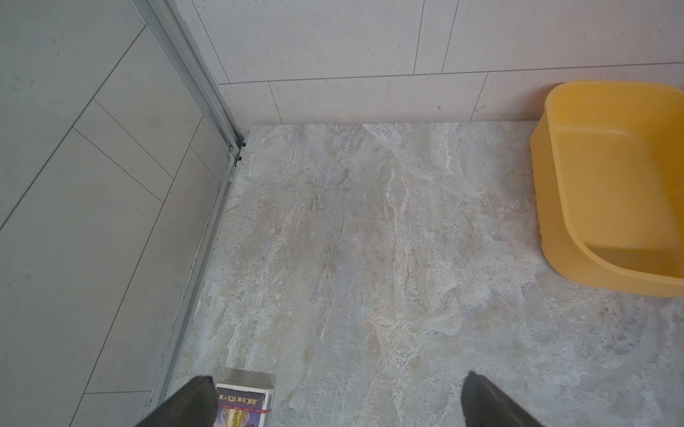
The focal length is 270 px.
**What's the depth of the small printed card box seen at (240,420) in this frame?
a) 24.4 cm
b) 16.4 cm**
a)

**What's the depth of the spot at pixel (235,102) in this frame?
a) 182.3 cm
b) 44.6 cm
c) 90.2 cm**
b)

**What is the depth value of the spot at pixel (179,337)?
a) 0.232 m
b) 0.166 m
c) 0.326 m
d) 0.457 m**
c)

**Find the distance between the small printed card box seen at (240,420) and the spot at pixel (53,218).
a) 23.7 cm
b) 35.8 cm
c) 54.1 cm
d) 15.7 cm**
a)

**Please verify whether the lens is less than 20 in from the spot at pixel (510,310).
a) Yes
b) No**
a)

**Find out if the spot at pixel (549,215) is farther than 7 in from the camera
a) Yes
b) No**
a)

